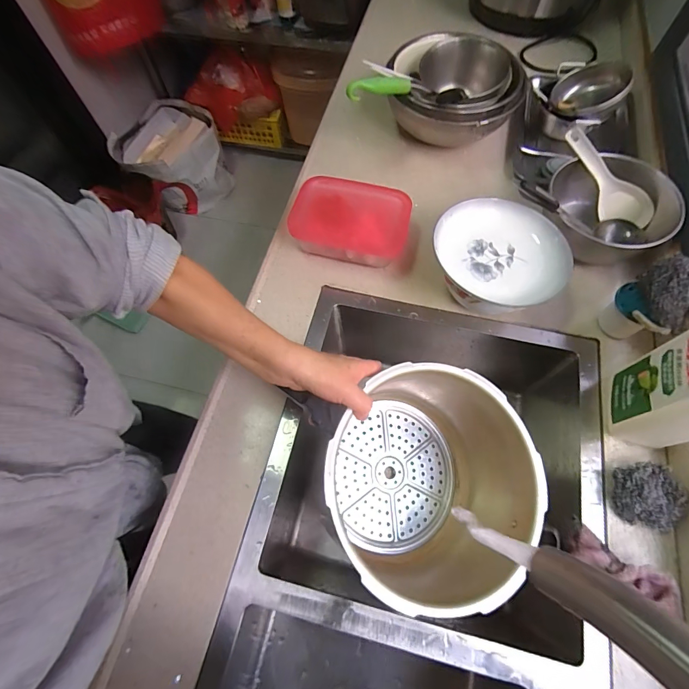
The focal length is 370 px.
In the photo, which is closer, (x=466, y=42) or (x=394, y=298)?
(x=394, y=298)

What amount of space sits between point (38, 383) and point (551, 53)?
1094 mm

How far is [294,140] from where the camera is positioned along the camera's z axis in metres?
1.61

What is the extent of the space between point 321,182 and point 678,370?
1.665 feet

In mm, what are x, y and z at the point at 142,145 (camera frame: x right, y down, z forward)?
(-788, -777, 1426)

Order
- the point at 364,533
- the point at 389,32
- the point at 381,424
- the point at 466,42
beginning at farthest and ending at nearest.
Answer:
the point at 389,32 → the point at 466,42 → the point at 381,424 → the point at 364,533

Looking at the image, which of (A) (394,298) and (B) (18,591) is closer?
(B) (18,591)

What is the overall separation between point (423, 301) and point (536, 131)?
1.551ft

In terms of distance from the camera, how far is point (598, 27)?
2.552ft

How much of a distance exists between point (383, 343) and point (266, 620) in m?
0.46

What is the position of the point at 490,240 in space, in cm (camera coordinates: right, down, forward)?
(20.5, -14.6, 51.4)

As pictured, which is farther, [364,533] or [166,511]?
[364,533]

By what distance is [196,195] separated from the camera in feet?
4.83

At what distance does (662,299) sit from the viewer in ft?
1.42

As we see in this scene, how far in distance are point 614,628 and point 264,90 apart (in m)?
1.73

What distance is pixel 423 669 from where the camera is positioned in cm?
51.7

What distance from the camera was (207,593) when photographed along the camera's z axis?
40.6cm

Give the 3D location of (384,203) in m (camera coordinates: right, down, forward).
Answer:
(0.061, -0.216, 0.560)

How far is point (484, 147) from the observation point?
67.6 cm

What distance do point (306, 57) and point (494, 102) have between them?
0.97 m

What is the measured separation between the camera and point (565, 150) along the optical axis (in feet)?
2.27

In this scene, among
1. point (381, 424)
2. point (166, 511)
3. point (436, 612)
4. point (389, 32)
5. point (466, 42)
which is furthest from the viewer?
point (389, 32)

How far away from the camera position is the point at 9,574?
208mm
